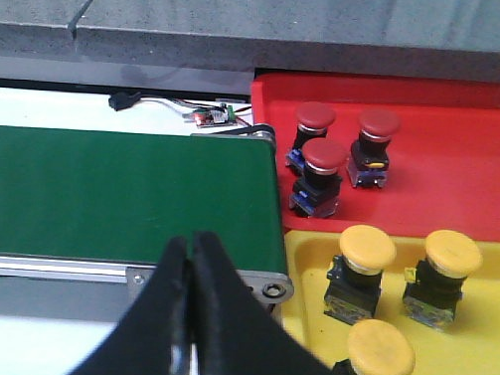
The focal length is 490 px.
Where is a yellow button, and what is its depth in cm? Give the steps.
Position in the image: (381, 352)
Opposite edges: (348, 353), (414, 353)
Size in pixels = 414 - 348 = 66 px
Real size ~ 3.6 cm
Distance = focal length * real size / size in pixels = 490 * 3.6 / 66 = 26.7 cm
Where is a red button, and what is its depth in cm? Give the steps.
Position in the image: (316, 115)
Opposite edges: (296, 115), (335, 115)
Size in pixels = 335 - 296 = 39 px
Real size ~ 3.6 cm
Distance = focal length * real size / size in pixels = 490 * 3.6 / 39 = 45.2 cm
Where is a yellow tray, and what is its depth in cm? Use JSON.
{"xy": [466, 355], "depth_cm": 35.6}
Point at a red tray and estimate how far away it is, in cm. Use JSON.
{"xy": [446, 183], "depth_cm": 49.5}
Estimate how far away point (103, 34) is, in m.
0.58
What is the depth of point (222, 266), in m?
0.10
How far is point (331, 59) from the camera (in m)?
0.57
